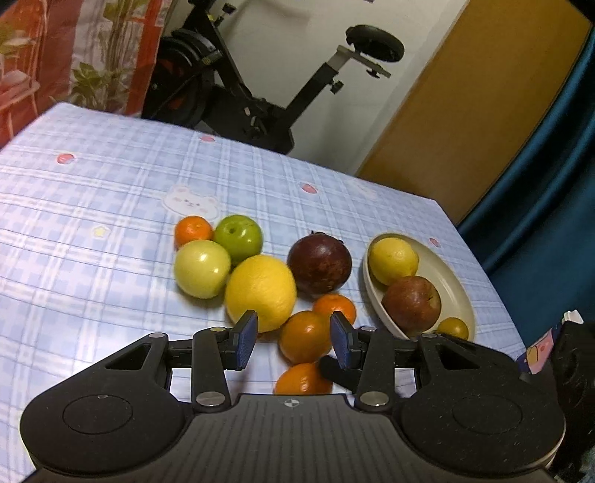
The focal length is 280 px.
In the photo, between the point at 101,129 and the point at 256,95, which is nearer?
the point at 101,129

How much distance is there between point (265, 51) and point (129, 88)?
2.037ft

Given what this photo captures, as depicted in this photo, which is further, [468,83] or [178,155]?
[468,83]

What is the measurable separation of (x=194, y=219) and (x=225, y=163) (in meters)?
0.161

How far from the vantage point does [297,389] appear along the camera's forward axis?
17.0 centimetres

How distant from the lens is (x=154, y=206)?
259 millimetres

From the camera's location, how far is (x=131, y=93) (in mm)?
786

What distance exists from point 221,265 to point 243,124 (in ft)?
3.048

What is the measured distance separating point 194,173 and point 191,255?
0.168 meters

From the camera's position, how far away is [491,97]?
459mm

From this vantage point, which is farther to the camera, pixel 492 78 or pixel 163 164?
pixel 492 78

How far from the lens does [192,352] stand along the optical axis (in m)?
0.090

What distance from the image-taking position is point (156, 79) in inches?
35.59

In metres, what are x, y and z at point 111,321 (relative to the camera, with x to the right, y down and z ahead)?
(-0.136, 0.056, 0.167)

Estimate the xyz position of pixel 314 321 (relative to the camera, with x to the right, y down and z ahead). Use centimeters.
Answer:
(1.3, 5.6, 20.3)

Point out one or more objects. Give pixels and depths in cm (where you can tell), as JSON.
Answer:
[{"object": "big yellow citrus", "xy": [261, 292], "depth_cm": 18.8}, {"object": "lemon", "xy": [394, 260], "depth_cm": 29.2}, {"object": "red apple", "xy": [411, 305], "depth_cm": 24.5}, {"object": "dark purple fruit", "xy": [320, 261], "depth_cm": 23.6}, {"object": "exercise bike", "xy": [273, 119], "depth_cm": 97.8}, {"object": "paper cup", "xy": [539, 349]}]

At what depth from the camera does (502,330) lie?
38.8cm

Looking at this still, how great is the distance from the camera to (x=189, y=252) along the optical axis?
0.194 metres
